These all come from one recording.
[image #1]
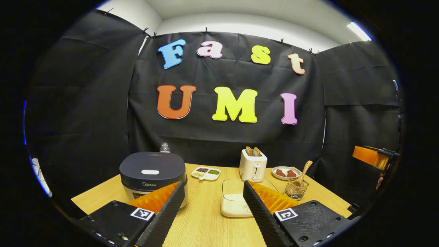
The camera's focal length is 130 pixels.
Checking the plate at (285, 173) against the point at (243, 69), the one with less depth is the plate at (285, 173).
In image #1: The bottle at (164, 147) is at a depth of 67.5 cm.
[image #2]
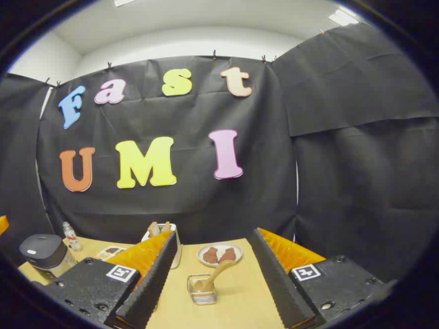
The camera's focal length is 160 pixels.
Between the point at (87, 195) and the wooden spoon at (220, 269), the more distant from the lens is the point at (87, 195).
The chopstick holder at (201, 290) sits 31.7 cm from the camera.
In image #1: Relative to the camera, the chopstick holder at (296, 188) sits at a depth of 41.1 cm.
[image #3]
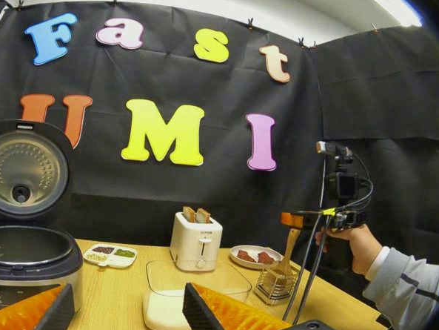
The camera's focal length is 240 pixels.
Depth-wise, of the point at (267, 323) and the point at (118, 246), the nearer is the point at (267, 323).
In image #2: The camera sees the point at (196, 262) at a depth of 56.8 cm.
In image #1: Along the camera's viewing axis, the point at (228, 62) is 96.6 cm out.
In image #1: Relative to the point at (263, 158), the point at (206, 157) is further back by 30.4 cm.
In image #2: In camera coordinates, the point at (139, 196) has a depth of 79.8 cm.
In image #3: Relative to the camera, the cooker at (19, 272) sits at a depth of 20.0 cm.
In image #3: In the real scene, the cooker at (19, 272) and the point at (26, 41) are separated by 118.4 cm, point to point.
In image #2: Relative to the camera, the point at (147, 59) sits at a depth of 86.5 cm.
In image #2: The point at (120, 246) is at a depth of 65.3 cm.
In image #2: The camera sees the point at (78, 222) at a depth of 67.6 cm.
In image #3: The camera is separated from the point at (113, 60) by 90.3 cm.
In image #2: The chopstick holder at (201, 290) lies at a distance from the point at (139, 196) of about 65.6 cm.
